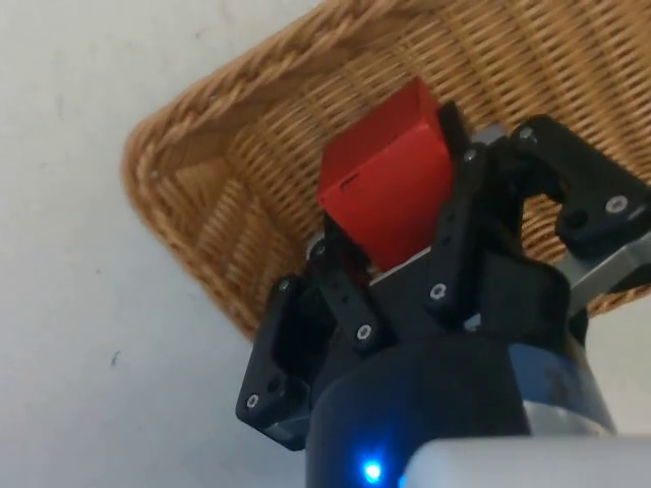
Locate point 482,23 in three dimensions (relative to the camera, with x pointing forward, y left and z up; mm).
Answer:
(280, -69, 104)

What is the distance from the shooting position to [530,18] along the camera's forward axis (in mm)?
278

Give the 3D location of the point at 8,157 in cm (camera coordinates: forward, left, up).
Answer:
(33.4, 17.1, 5.2)

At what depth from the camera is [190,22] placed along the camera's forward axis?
29.3cm

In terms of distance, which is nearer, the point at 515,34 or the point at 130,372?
the point at 515,34

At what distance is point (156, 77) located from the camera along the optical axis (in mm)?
308

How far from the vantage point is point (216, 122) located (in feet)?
0.867

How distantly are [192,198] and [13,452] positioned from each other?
1.009ft

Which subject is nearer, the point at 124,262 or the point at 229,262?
the point at 229,262

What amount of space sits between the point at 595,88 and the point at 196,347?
0.278 meters

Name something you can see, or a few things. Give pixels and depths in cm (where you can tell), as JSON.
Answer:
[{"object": "basket", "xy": [225, 192], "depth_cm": 31.2}, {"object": "red block", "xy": [389, 186]}]

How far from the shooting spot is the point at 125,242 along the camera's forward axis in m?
0.363

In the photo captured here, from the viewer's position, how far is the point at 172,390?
43.2 centimetres

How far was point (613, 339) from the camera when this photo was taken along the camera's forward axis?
1.292 ft

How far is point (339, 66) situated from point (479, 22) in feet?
0.215

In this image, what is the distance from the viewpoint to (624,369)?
1.337 feet

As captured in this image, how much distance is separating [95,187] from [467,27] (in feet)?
0.693
